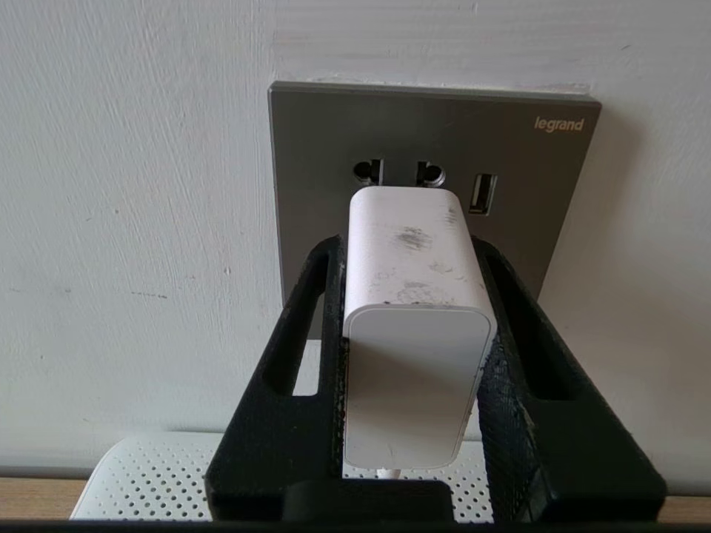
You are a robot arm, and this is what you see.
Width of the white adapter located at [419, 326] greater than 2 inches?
no

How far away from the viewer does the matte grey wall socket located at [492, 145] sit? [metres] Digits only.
0.125

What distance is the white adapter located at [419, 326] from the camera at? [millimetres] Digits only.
92

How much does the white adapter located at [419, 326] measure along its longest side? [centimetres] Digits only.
7.0

